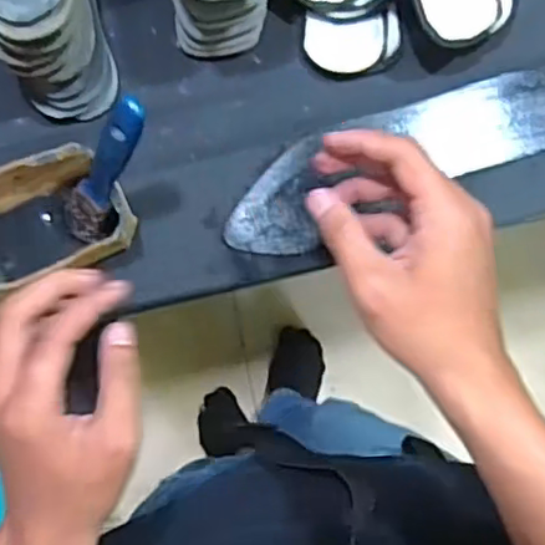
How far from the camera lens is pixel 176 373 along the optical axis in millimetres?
1371

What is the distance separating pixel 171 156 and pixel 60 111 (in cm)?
8.4

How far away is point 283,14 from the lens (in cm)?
52.3

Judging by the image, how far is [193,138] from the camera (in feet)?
1.708

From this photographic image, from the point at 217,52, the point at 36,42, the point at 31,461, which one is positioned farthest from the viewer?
the point at 217,52

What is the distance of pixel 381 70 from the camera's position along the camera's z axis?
529 mm

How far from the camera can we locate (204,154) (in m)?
0.519

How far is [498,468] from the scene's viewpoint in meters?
0.386

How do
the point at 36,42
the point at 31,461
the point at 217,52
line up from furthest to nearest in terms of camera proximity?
1. the point at 217,52
2. the point at 36,42
3. the point at 31,461

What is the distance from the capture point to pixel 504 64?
1.753ft

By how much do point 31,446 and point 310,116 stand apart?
0.298 meters

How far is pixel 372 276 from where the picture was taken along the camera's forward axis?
1.260 ft

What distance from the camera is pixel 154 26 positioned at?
52.4 cm

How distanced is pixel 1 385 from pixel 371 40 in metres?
0.339

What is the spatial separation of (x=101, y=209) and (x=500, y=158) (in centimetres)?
28.1

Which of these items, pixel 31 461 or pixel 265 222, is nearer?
pixel 31 461

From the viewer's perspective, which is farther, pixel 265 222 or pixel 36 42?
pixel 265 222

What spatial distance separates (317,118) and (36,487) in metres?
0.308

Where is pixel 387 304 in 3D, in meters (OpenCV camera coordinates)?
(0.056, 0.015, 0.384)

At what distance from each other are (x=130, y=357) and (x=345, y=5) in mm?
285

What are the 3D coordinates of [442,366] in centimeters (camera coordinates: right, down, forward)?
(8.2, 4.5, 38.7)

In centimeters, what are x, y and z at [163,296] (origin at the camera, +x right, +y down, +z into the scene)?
(-7.8, 1.7, 52.0)
